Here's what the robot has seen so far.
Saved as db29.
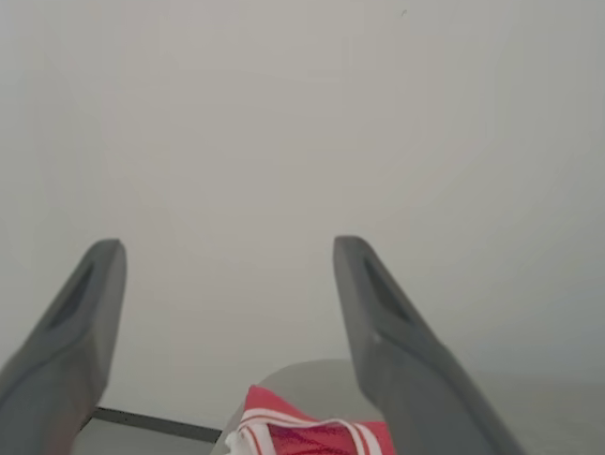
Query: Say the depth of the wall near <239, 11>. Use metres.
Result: 0.620m
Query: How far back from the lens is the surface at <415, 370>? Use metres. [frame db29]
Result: 0.079m
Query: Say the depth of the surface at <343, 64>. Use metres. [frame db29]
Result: 0.626m
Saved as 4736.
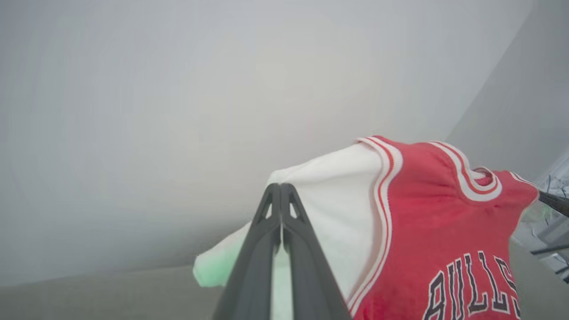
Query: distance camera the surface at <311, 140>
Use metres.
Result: 0.419m
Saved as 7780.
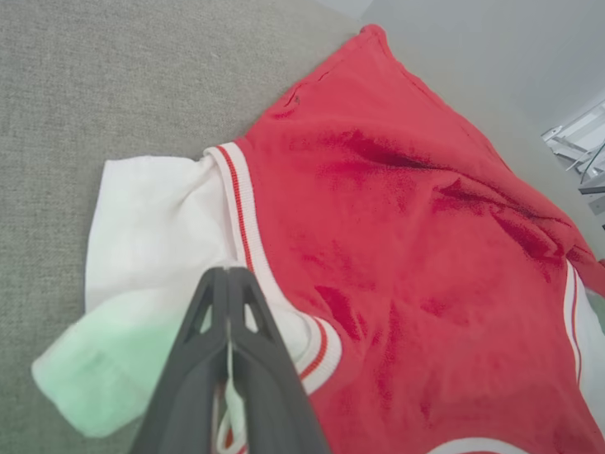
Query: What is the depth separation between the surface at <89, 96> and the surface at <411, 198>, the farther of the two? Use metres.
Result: 0.094m
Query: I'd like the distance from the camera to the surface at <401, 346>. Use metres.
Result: 0.206m
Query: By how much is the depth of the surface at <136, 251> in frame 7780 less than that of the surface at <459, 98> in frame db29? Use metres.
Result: 0.474m
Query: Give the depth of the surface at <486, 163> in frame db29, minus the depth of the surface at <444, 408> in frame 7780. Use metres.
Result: 0.434m
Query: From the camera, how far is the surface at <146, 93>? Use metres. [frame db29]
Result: 0.688m
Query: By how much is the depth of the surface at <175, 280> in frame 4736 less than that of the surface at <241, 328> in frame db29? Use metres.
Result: 0.559m
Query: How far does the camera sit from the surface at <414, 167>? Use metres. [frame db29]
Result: 0.663m
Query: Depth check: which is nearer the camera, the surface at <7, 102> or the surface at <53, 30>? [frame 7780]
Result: The surface at <7, 102>
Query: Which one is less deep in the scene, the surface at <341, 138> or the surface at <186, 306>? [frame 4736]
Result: The surface at <186, 306>
